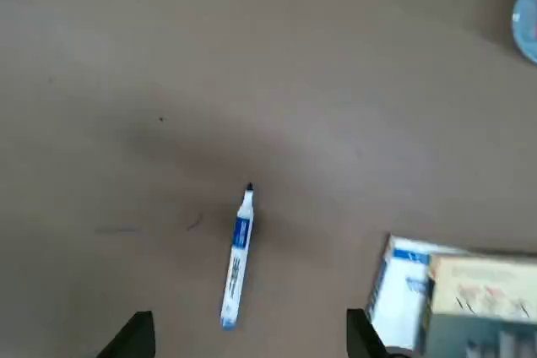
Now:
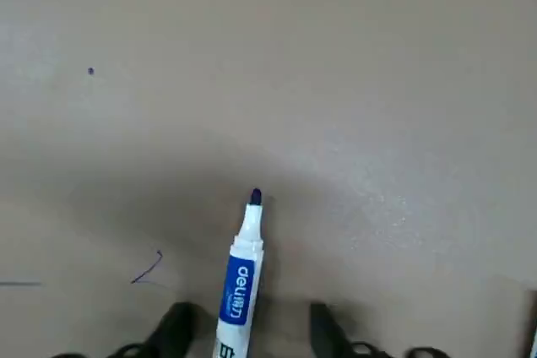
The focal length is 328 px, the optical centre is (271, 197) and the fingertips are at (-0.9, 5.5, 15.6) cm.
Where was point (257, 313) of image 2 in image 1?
[251, 241]
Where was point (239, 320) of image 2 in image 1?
[242, 246]
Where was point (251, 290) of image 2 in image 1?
[247, 232]
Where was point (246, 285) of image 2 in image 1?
[245, 230]
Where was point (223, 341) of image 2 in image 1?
[234, 256]
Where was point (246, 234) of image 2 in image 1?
[245, 205]
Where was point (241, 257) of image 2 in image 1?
[243, 218]
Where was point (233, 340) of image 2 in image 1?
[239, 254]
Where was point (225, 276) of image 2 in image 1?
[235, 227]
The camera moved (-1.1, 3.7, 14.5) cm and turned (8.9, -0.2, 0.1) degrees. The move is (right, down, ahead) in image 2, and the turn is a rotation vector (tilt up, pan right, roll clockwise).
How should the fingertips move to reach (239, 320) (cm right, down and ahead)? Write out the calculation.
Same point in image 1: (242, 246)
Lens distortion: small
Without the rotation = (242, 246) rotated by (-8.9, 0.2, -0.1) degrees = (242, 300)
Shift in y = 300 − 320 = -20 px
Pixels from centre = 300 − 197 = 103 px
Depth = (focal length × move down − pixels from centre × move ahead) / shift = (328 × 3.7 − 103 × 14.5) / (-20) = (1213.6 − 1493.5) / (-20) = -279.9 / (-20) = 14.0 cm
Right of the camera = (x − centre x) × depth / focal length = (239 − 271) × 14.0 / 328 = -1.4 cm
Down from the camera = (y − centre y) × depth / focal length = (320 − 197) × 14.0 / 328 = 5.2 cm
From the fingertips = (right, down, depth) − fingertips = (-1.4, 5.2, 14.0) − (-0.9, 5.5, 15.6) = (-0.5, -0.3, -1.6) cm
Is that point where the fingertips would close? yes
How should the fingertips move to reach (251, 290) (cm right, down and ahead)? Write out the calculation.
Same point in image 1: (247, 232)
Lens distortion: small
Without the rotation = (247, 232) rotated by (-8.9, 0.2, -0.1) degrees = (248, 285)
Shift in y = 285 − 290 = -5 px, too small to triangulate
Depth ≈ 14.0 cm
Right of the camera = (x − centre x) × depth / focal length = (251 − 271) × 14.0 / 328 = -0.9 cm
Down from the camera = (y − centre y) × depth / focal length = (290 − 197) × 14.0 / 328 = 4.0 cm
From the fingertips = (right, down, depth) − fingertips = (-0.9, 4.0, 14.0) − (-0.9, 5.5, 15.6) = (0.0, -1.5, -1.6) cm
Is that point where the fingertips would close? maybe
